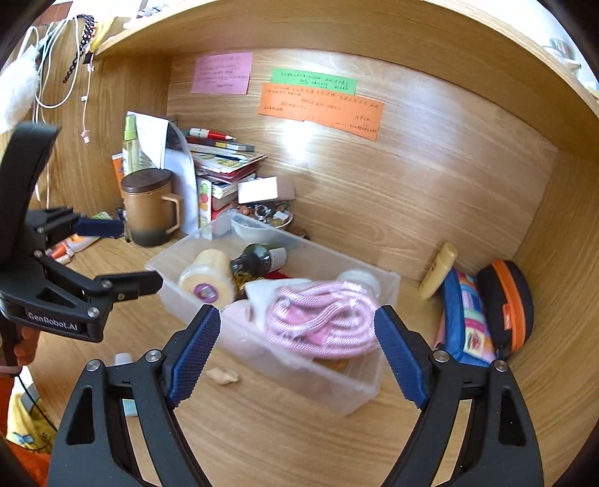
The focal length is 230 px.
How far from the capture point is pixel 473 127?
9.11 inches

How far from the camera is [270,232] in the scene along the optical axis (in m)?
0.32

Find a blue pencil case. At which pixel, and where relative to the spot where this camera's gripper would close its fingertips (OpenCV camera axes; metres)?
(466,315), offset (0.228, 0.052, 0.111)

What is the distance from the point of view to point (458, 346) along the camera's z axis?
8.26 inches

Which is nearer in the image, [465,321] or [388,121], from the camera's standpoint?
[465,321]

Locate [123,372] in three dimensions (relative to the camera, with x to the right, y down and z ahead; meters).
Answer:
(-0.063, 0.045, 0.058)

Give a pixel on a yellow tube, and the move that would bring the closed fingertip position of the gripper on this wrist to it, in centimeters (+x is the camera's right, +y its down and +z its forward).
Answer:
(438, 269), offset (22.4, -0.4, 18.6)

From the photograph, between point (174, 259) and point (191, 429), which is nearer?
point (191, 429)

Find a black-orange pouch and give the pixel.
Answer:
[509,300]

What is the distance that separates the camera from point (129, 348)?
19.9 cm

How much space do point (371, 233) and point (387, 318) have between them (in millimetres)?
310

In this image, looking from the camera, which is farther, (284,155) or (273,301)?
(284,155)

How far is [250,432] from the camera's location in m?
0.16

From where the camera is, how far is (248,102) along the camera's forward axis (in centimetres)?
35.3

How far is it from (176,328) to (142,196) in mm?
199

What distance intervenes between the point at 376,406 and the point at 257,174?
413 millimetres

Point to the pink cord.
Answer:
(322,322)

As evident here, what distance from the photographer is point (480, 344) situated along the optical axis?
0.21 meters

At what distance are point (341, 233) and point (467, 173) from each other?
0.801 feet

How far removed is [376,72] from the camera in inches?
9.93

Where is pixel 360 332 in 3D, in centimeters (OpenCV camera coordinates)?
(5.9, 7.6, 19.6)
